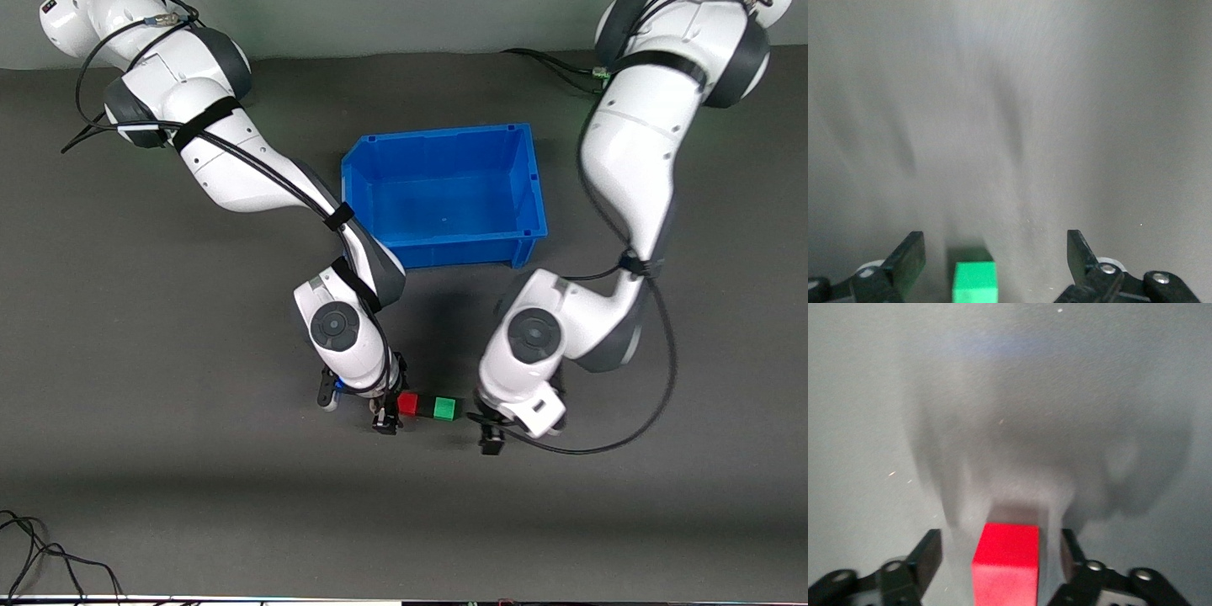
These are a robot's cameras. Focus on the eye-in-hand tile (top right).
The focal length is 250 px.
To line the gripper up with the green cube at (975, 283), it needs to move 2 cm to the left.
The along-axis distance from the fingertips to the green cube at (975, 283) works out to 4 cm.
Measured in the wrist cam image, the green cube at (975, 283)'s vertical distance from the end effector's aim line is 5 cm down.
